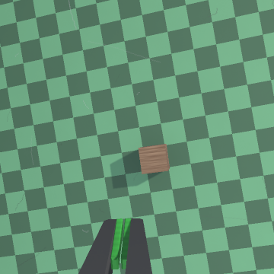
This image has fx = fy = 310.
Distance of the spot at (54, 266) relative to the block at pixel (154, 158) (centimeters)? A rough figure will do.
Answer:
About 14 centimetres
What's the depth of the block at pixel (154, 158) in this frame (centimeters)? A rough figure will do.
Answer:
About 25 centimetres
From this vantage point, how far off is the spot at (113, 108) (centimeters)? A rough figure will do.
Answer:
About 28 centimetres
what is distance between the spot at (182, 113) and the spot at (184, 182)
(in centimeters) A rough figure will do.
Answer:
About 6 centimetres
